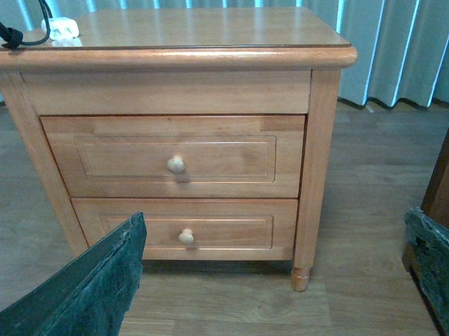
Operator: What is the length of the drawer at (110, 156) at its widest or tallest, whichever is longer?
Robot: About 370 mm
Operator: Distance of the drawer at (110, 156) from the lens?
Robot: About 474 mm
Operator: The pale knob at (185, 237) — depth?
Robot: About 538 mm
